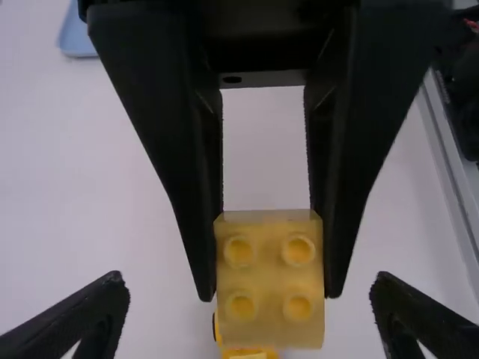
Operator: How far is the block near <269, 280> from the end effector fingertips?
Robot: 0.6 in
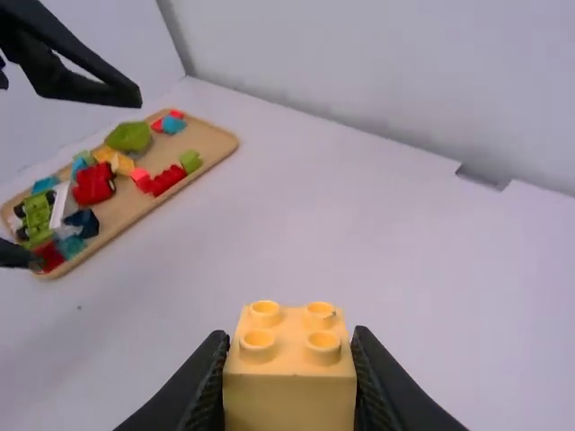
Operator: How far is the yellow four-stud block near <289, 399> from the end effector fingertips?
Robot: 0.6 in
